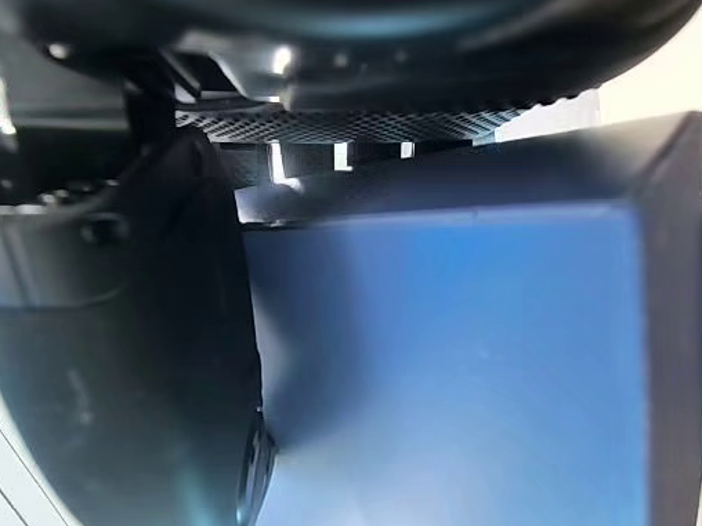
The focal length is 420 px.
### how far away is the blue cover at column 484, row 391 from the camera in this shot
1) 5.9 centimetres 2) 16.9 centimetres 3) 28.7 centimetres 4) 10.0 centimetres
1

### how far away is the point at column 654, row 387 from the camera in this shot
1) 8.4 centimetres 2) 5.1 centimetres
2

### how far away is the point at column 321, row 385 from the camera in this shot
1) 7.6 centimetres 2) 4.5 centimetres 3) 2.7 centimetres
1

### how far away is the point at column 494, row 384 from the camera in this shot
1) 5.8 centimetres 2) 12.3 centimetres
1

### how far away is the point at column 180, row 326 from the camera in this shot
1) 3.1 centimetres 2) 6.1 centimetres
2

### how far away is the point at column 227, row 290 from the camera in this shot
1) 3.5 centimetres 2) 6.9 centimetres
2

